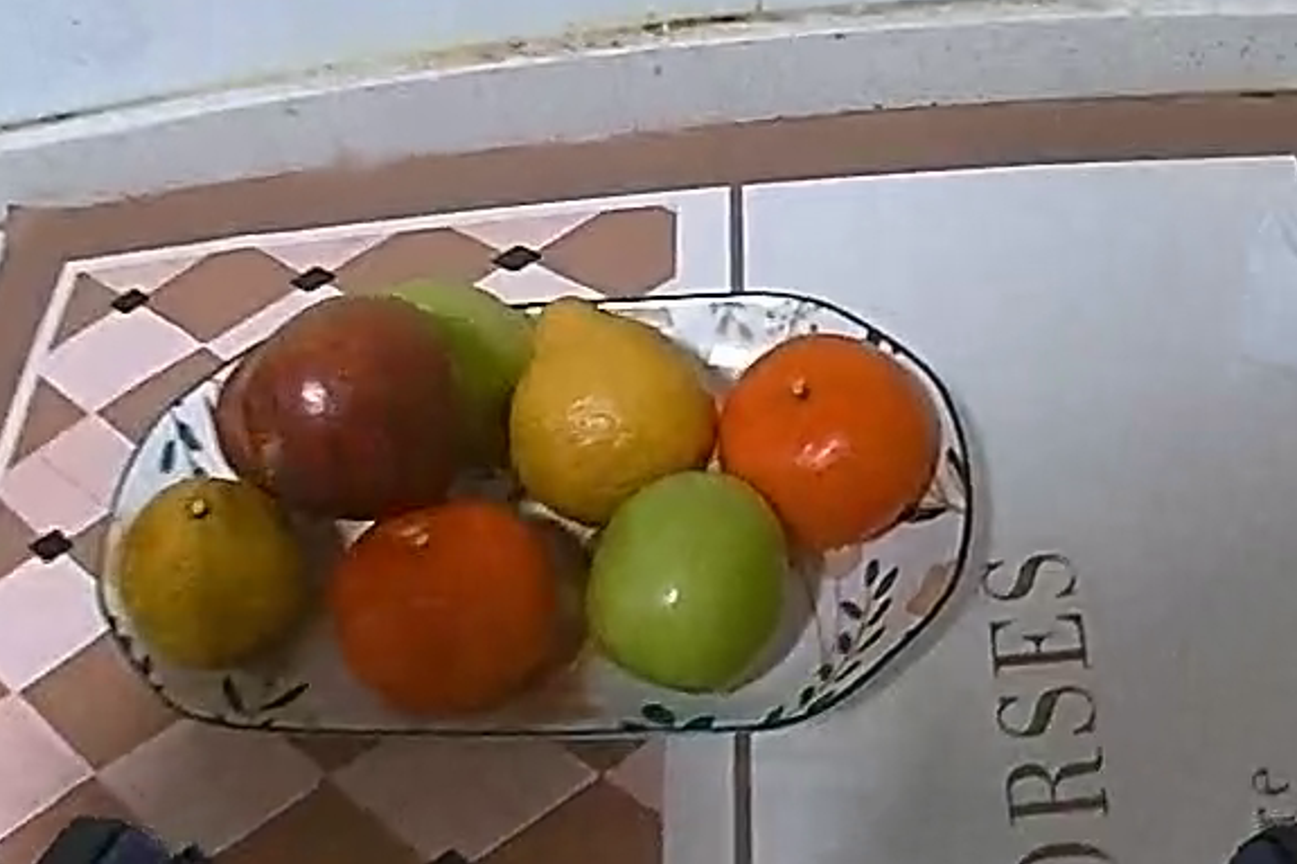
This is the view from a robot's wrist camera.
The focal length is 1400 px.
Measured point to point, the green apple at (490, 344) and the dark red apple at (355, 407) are 2.7 inches apart.
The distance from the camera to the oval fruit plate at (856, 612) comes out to 16.1 inches.
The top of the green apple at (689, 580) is 2.5 inches above the counter.
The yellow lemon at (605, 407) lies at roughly 15.8 inches from the camera.
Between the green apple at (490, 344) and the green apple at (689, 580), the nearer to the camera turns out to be the green apple at (689, 580).
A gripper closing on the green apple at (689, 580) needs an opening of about 2.1 inches.
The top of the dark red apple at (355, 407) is 4.1 inches above the counter.
